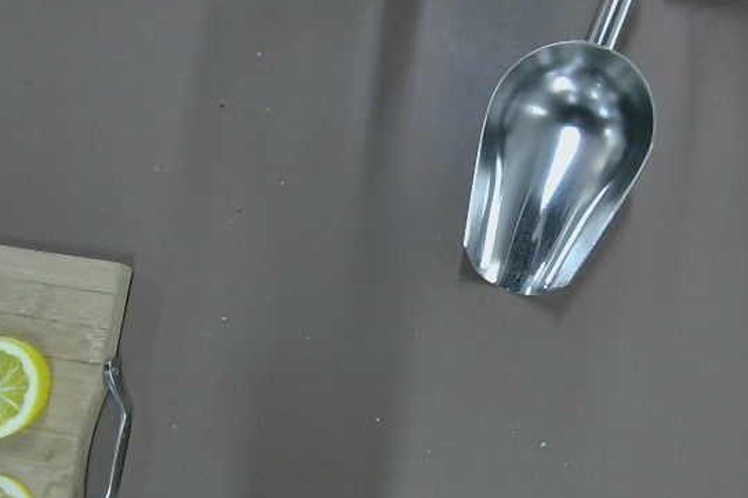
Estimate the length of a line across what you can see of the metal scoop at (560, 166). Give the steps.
Real span ≈ 14.9 cm
Edges: (534, 296), (586, 40)
Span in pixels = √((586 − 534)² + (296 − 40)²) = 261 px
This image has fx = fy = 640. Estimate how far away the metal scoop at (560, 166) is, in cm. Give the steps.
Distance from the camera = focal length × real span / span in pixels = 640 × 14.9 / 261 = 36.5 cm
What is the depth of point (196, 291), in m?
0.412
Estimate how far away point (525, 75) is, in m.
0.371
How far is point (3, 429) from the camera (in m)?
0.375
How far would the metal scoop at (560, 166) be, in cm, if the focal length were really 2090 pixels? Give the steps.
Distance from the camera = focal length × real span / span in pixels = 2090 × 14.9 / 261 = 119.3 cm
